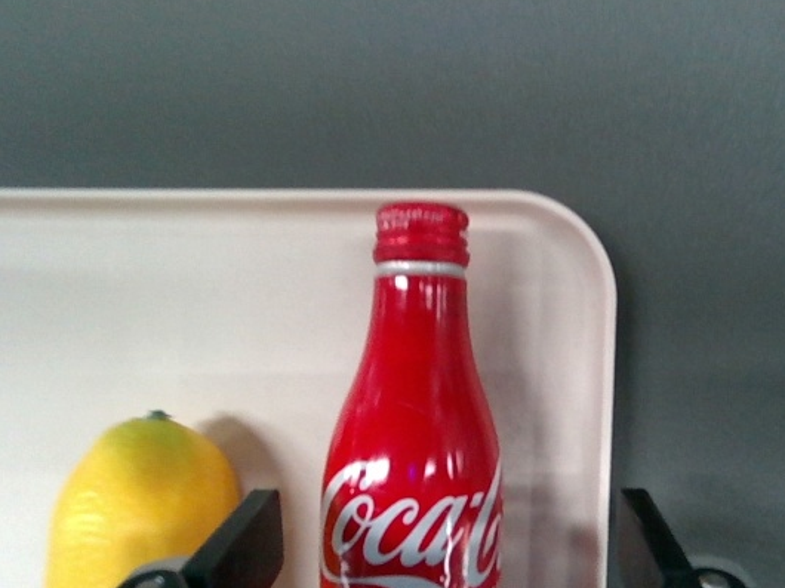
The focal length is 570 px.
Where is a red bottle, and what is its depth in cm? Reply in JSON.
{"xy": [411, 489], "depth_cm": 14.1}
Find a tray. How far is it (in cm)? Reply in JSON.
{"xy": [214, 307], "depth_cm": 20.7}
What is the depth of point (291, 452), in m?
0.20
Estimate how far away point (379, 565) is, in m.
0.14
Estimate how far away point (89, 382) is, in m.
0.21
